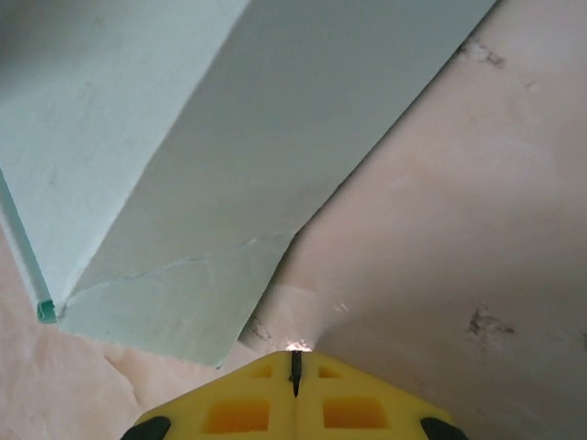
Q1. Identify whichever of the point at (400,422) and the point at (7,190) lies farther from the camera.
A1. The point at (7,190)

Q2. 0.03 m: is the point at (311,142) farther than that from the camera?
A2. Yes

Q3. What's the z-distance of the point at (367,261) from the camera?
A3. 0.088 m

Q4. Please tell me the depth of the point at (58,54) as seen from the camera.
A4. 0.086 m

